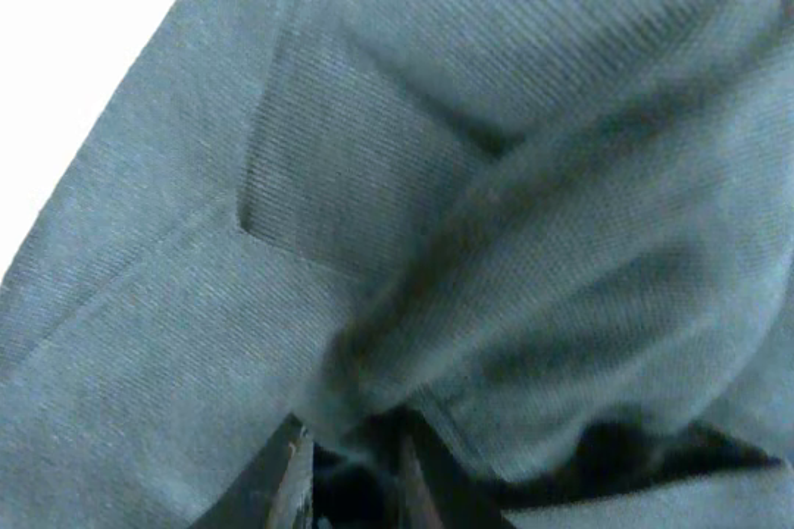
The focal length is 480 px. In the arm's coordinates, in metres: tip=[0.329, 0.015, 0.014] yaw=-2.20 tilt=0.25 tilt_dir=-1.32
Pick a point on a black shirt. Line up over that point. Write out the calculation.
Black shirt: pixel (477, 221)
Spot straight below the gripper: (354, 434)
Error right in the image ≈ 0.023 m
Error up in the image ≈ 0.041 m
Image right, in the arm's axes = (cos(yaw), sin(yaw)) = (cos(-2.20), sin(-2.20)) = (-0.589, -0.808)
Image up, in the arm's axes = (-sin(yaw), cos(yaw)) = (0.808, -0.589)
Move = error right × image right + error up × image up = 0.023 × (-0.589, -0.808) + 0.041 × (0.808, -0.589) = (0.020, -0.043) m
Goal = tip + move = (0.329, 0.015) + (0.020, -0.043) = (0.349, -0.028) m
Distance to move = √(0.020² + (-0.043)²) = 0.047 m
Lined up to begin with (within 0.02 m)? 0.047 ≥ 0.02, so no
